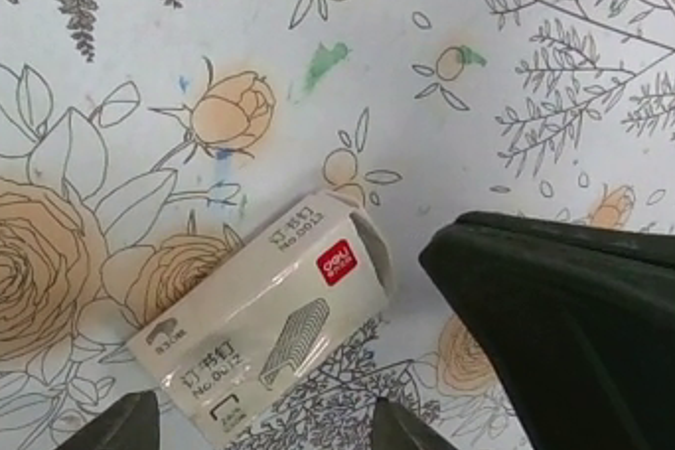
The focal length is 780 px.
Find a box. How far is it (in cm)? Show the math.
Location: (227, 352)
Opposite edges: (172, 397), (373, 229)
Apparent size = sqrt((373 - 172)^2 + (397 - 229)^2) = 262 px
Physical size ≈ 6.0 cm
Depth = focal length * physical size / apparent size = 780 * 6.0 / 262 = 17.9 cm
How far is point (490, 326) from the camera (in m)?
0.17
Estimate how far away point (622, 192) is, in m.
0.24
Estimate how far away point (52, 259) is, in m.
0.15
